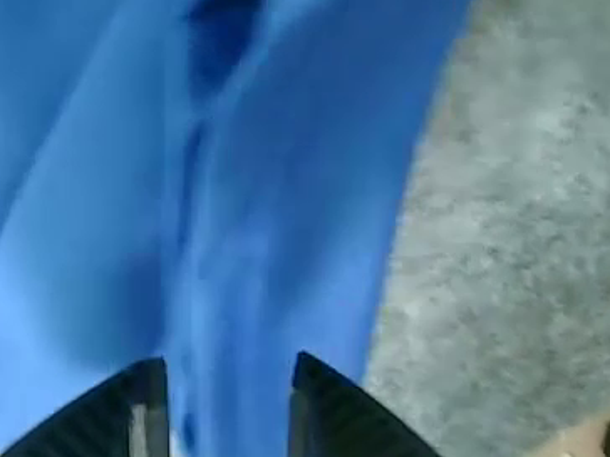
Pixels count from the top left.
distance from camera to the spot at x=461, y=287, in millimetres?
About 163 mm

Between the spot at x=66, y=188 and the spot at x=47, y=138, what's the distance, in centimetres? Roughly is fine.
About 1 cm

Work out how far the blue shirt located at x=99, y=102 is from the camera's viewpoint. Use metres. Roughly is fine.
About 0.13 m

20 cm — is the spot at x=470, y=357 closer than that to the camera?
Yes

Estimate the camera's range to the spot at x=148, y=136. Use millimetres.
About 133 mm

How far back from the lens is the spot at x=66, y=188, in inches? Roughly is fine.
About 5 in

